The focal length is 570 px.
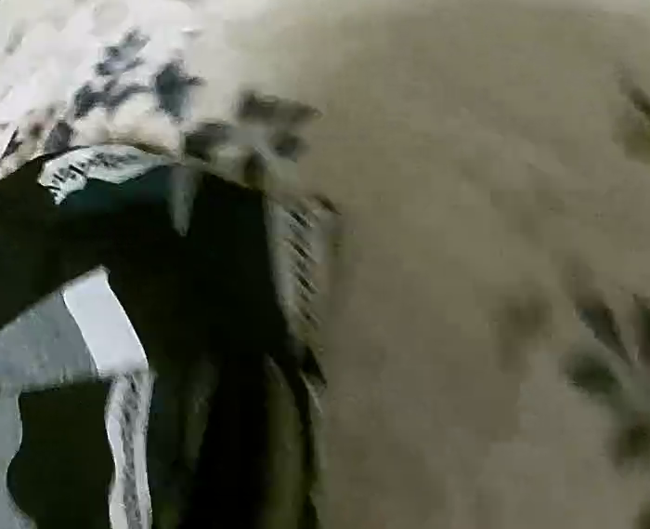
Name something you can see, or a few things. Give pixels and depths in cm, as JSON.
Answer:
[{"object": "floral bedspread", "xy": [549, 192], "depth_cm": 22.9}]

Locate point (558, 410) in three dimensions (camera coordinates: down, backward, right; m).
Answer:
(0.050, -0.205, 0.090)

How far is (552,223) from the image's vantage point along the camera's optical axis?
0.741 ft

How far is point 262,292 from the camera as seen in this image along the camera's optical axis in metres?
0.239

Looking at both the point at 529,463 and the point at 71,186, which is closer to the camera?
the point at 529,463

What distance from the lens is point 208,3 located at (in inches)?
12.34

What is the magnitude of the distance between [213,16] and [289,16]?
1.86 inches

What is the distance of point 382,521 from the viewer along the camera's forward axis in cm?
21.4

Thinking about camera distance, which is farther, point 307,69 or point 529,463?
point 307,69

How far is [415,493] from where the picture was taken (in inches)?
8.40

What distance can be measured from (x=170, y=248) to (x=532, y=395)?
6.30 inches

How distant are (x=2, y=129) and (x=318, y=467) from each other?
0.308m

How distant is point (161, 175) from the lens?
0.257m

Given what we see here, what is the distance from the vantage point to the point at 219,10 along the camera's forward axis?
12.19 inches

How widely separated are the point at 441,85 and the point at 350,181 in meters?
0.063

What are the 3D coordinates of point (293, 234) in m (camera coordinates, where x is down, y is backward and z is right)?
(-0.012, -0.242, -0.012)

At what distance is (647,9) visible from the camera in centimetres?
23.5
